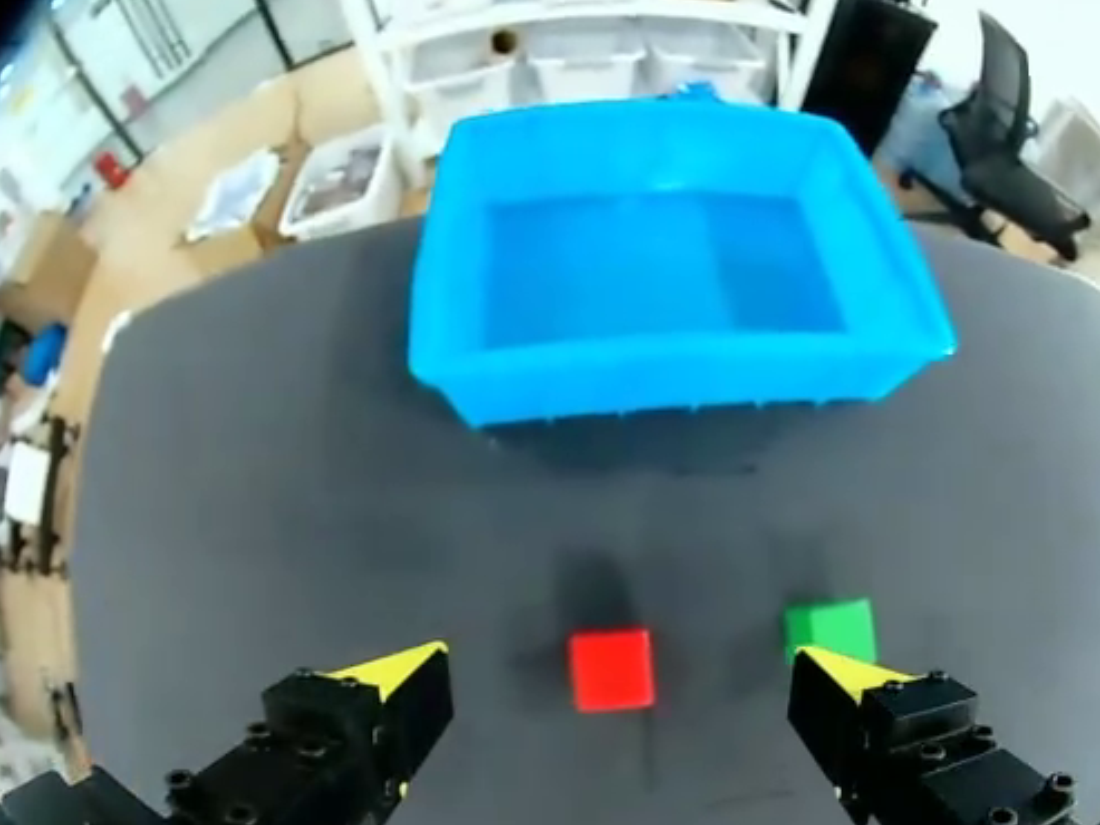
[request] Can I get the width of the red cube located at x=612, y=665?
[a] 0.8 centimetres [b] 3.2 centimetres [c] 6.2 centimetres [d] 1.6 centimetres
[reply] b
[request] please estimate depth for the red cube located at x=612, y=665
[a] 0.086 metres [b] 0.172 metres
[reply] b
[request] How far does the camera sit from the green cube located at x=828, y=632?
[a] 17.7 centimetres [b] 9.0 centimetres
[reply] a
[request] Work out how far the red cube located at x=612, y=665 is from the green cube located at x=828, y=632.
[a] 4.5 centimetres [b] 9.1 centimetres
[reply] b
